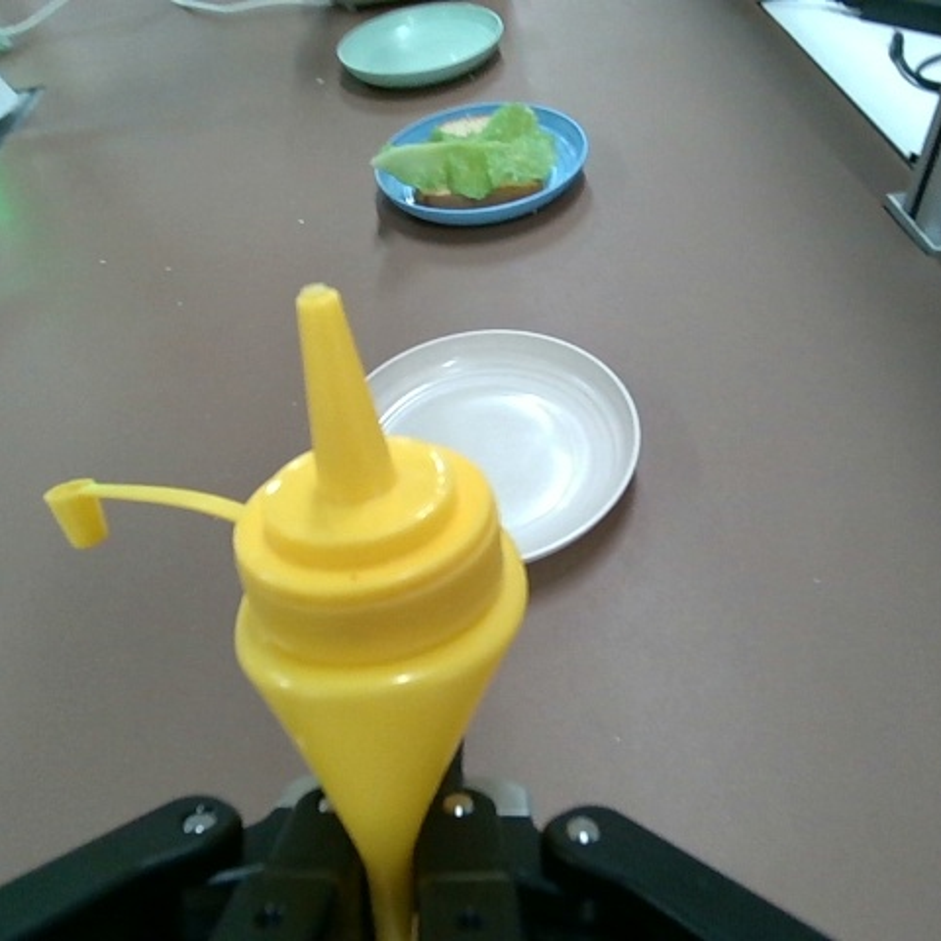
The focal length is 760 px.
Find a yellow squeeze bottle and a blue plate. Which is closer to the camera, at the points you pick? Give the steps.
Yellow squeeze bottle: pixel (379, 563), depth ~ 9.9 cm
Blue plate: pixel (571, 138), depth ~ 70.3 cm
Comparison: 9.9 < 70.3
Answer: yellow squeeze bottle
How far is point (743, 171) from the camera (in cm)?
67.2
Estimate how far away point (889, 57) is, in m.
0.79
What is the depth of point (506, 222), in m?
0.67
